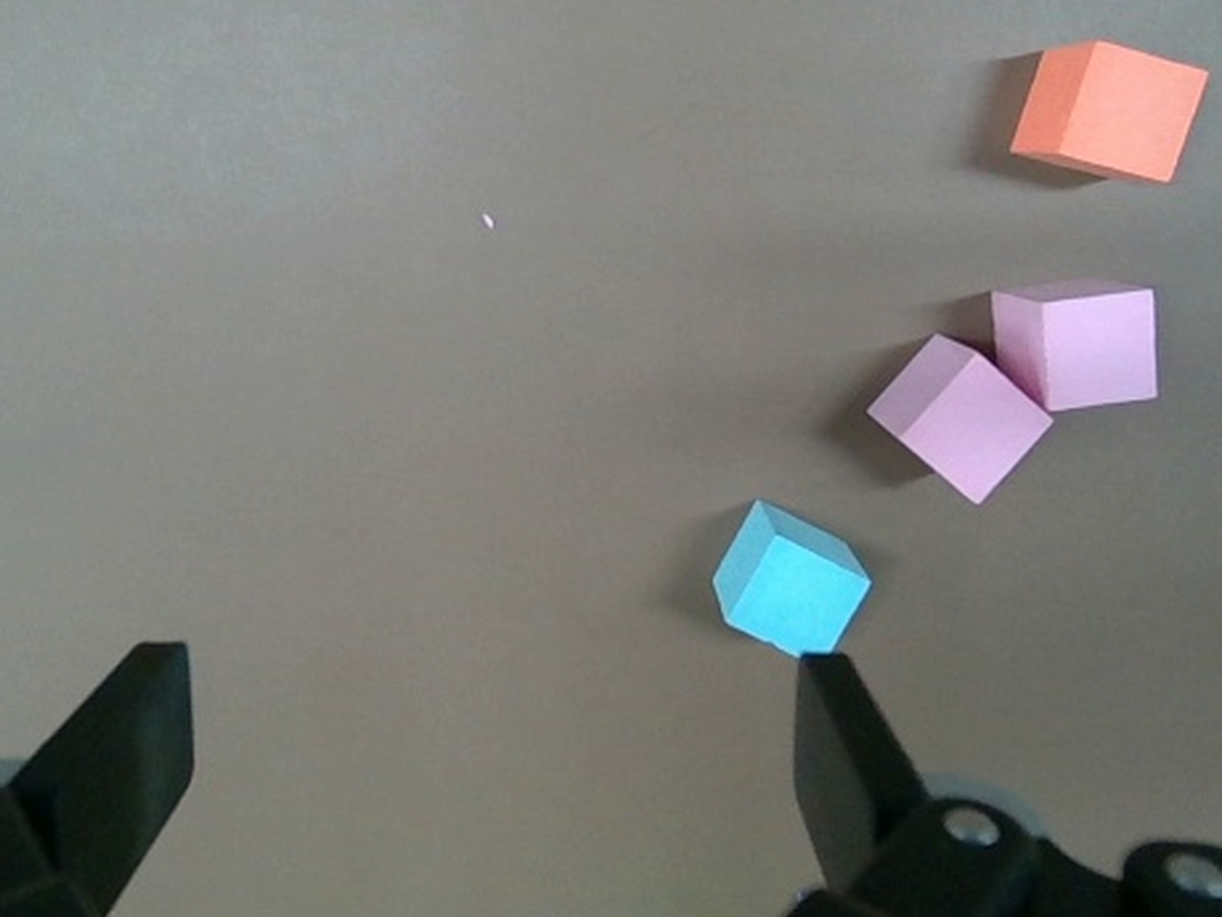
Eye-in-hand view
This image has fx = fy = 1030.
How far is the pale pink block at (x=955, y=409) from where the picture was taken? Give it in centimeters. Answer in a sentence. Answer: The camera sees the pale pink block at (x=955, y=409) at a depth of 55.2 cm.
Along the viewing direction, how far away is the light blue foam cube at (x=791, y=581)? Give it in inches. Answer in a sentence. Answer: The camera sees the light blue foam cube at (x=791, y=581) at a depth of 22.3 in.
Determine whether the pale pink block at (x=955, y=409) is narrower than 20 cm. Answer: yep
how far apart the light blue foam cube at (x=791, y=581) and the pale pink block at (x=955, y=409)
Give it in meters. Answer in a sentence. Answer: The light blue foam cube at (x=791, y=581) and the pale pink block at (x=955, y=409) are 0.130 m apart.
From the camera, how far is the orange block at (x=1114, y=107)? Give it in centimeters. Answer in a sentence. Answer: From the lens, the orange block at (x=1114, y=107) is about 53.0 cm away.
